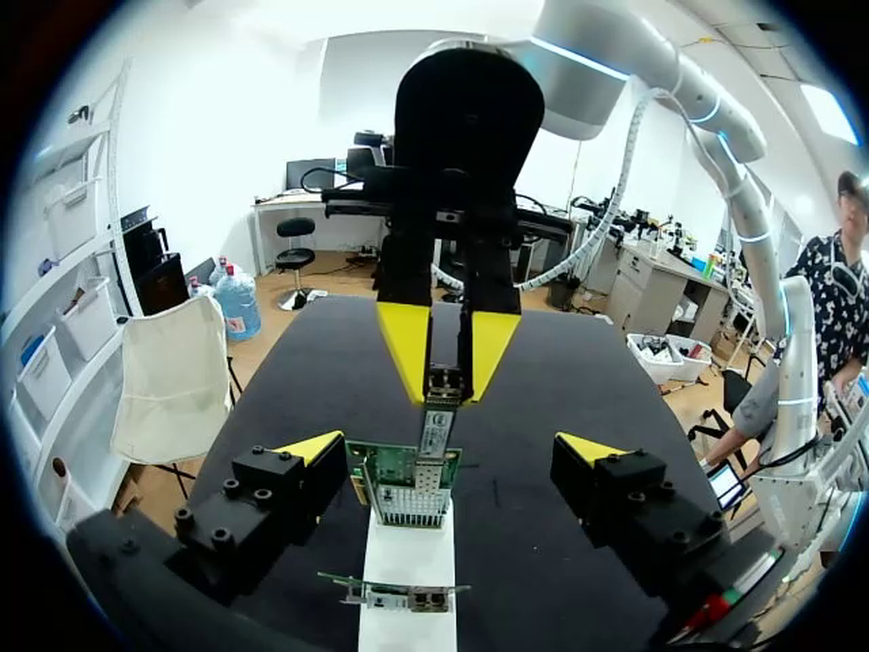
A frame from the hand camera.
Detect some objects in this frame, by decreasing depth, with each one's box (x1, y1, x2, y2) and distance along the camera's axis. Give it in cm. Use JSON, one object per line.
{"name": "computer monitor", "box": [285, 158, 337, 190], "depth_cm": 240.5}
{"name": "black round stool", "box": [276, 217, 315, 311], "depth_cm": 178.6}
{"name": "white storage bin", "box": [627, 334, 683, 386], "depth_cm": 149.5}
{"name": "blue water jug", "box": [215, 264, 261, 341], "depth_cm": 141.7}
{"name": "green circuit board", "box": [345, 440, 462, 489], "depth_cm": 15.3}

